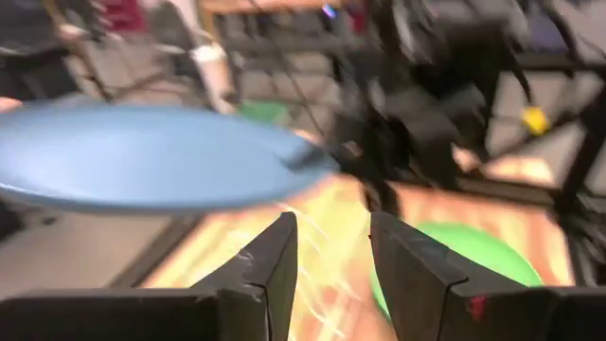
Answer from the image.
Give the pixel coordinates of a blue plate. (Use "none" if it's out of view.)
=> column 142, row 155
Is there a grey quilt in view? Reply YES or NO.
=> NO
